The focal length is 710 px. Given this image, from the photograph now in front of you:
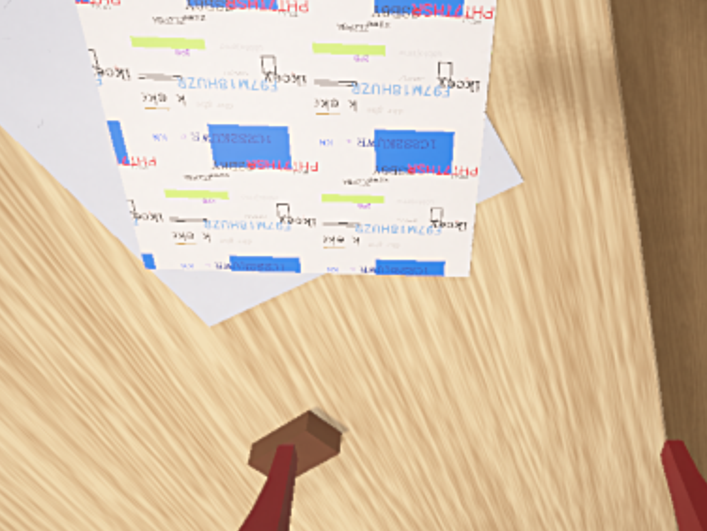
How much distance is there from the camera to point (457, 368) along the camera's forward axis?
518 millimetres

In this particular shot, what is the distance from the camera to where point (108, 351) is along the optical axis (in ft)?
1.74

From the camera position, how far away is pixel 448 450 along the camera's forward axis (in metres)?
0.58

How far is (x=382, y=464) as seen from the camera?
0.60 meters

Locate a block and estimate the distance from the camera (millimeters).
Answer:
[307, 437], 547 millimeters

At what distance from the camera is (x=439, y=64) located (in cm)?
37.1

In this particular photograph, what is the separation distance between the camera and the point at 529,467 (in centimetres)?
58.8

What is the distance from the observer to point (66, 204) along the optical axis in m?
0.45

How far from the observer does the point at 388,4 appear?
35.4cm
